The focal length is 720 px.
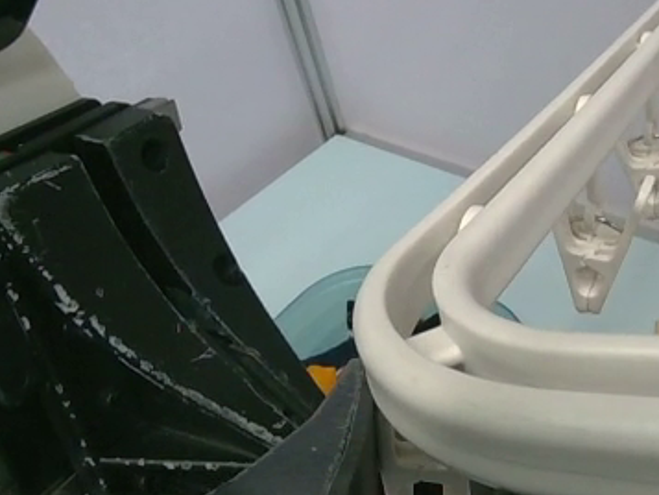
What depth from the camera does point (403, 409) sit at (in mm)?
98

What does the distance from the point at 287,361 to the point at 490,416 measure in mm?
99

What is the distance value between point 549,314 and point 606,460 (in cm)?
66.9

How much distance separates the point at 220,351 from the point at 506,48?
2.283 ft

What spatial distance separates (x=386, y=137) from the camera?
1.054 metres

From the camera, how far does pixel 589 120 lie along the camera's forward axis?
0.194 m

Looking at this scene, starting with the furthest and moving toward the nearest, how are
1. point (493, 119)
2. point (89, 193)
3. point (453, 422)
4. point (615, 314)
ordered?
point (493, 119) > point (615, 314) > point (89, 193) > point (453, 422)

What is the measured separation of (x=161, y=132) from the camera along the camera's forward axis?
0.597 feet

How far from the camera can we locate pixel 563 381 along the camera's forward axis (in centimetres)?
9.5

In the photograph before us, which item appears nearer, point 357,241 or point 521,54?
point 521,54

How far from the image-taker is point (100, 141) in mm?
170

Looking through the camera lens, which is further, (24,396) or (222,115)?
(222,115)

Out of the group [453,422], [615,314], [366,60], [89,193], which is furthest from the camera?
[366,60]

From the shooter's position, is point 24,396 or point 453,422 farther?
point 24,396

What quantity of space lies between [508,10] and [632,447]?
0.749 m

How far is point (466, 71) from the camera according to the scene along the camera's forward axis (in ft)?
2.808

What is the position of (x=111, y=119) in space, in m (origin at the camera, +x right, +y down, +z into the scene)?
(-0.050, -0.030, 0.180)

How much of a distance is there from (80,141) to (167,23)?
0.790 m

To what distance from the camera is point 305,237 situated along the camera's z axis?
0.930 m

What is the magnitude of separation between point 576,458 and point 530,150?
11.9 centimetres

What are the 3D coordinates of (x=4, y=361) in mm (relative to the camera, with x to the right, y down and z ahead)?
(-71, 25, 169)

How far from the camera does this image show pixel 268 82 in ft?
3.422

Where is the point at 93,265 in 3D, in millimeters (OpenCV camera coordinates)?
(-51, 4, 166)
